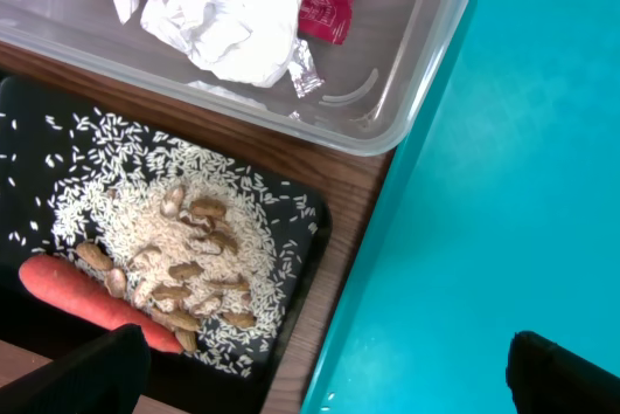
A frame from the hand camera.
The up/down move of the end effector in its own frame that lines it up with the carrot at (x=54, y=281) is 9.6 cm down.
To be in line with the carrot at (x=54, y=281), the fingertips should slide 20.4 cm left.
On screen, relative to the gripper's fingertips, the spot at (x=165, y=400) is lower.
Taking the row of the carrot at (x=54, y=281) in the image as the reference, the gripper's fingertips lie below it.
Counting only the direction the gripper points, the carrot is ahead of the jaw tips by 15.6 cm.
